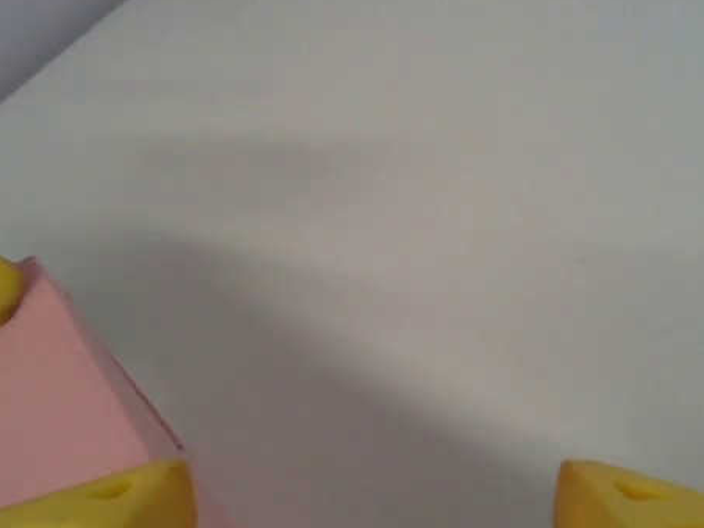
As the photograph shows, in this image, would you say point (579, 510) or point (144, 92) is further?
point (144, 92)

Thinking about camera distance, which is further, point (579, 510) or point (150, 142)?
point (150, 142)

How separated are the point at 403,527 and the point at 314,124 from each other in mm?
238

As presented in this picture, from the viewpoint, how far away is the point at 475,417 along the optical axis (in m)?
0.196

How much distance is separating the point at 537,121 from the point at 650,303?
4.52 inches

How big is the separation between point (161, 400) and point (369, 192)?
0.131 metres

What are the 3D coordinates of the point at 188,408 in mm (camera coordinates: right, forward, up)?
(-65, 247, -58)

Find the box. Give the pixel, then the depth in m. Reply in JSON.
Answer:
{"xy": [7, 411], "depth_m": 0.135}

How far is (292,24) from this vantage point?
1.515 feet

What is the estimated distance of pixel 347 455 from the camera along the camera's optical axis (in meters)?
0.206

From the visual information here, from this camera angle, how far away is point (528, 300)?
218mm

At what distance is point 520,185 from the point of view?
0.257 metres

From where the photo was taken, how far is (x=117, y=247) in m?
0.350

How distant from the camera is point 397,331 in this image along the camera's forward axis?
23.2cm

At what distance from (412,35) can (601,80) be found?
5.48 inches

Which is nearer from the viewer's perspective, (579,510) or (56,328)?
(579,510)

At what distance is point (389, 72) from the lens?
0.360m

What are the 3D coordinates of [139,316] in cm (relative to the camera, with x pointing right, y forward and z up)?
(-10.3, 29.9, -2.5)
